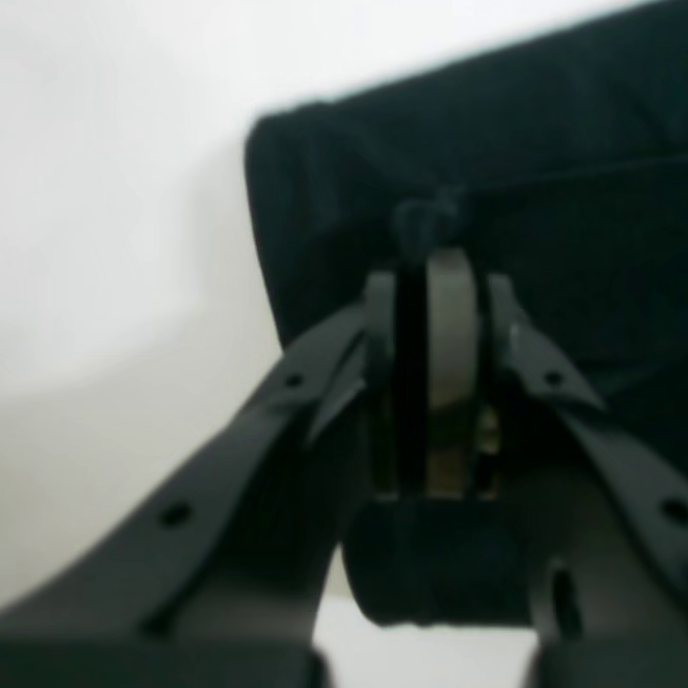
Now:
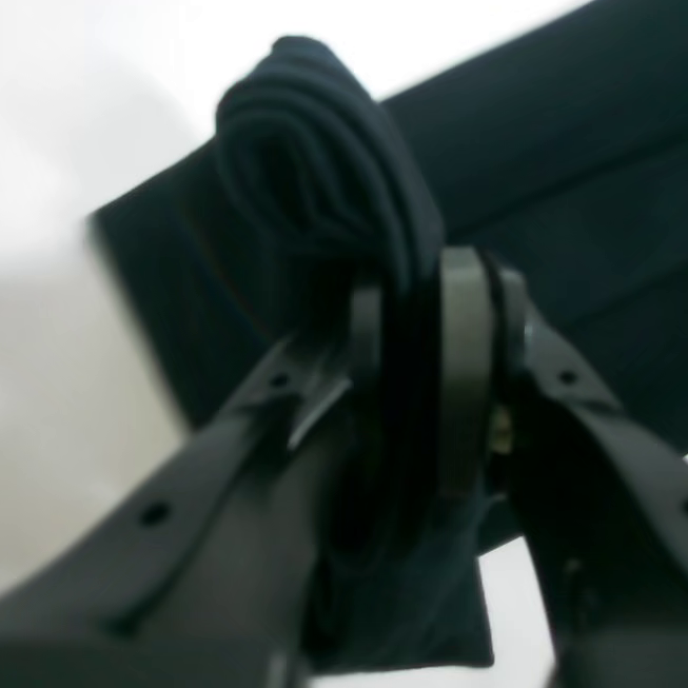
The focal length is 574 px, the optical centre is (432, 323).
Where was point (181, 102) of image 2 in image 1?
out of view
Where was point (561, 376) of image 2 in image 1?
on the gripper
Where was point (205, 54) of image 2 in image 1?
out of view
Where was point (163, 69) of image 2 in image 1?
out of view
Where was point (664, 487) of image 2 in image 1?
on the gripper
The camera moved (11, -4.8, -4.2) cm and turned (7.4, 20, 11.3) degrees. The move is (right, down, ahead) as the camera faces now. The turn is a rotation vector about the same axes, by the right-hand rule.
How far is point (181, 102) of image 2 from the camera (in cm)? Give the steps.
Same point in image 1: out of view, so can't triangulate
Depth ~ 18.0 cm
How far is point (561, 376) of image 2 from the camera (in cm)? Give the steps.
Same point in image 1: it moves with the camera, so can't triangulate
Depth ~ 8.9 cm
